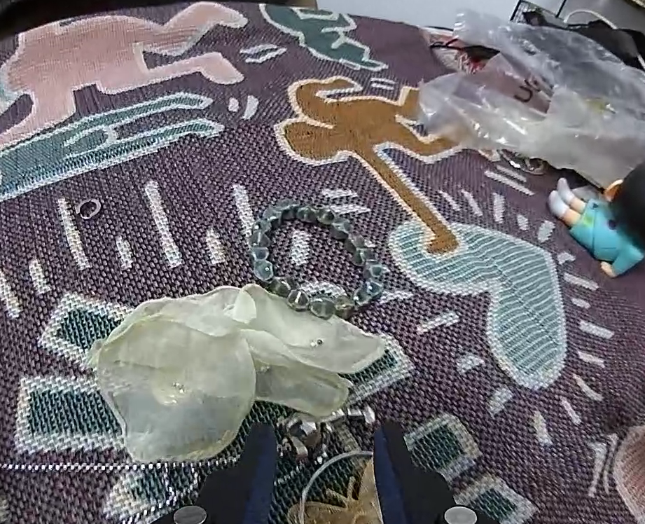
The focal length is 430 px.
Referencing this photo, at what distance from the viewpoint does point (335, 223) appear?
0.212 m

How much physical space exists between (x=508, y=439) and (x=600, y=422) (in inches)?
2.42

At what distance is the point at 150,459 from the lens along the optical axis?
128 millimetres

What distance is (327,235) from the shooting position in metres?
0.217

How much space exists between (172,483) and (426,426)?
9.9 cm

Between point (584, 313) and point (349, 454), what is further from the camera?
point (584, 313)

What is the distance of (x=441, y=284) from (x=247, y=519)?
0.161 meters

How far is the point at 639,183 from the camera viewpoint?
22.0 centimetres

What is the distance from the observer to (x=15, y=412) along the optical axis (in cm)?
12.5

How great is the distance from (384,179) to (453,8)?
838mm

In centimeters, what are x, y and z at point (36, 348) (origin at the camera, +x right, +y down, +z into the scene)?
(-11.6, 3.1, 14.4)

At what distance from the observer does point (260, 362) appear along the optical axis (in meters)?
0.139

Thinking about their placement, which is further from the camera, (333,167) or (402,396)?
(333,167)

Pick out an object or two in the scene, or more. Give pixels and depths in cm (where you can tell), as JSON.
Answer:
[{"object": "woven purple cloth", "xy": [564, 467], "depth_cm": 15.4}, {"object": "gold butterfly charm", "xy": [344, 520], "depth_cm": 12.5}, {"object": "pale sheer fabric flower", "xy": [213, 369], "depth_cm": 13.4}, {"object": "tiny silver ring", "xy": [92, 208]}, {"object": "grey beaded bracelet", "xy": [315, 260]}]

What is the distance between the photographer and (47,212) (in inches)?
7.47

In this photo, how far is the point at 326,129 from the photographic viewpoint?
11.09 inches

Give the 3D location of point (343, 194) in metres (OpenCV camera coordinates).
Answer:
(0.012, -0.038, 0.241)
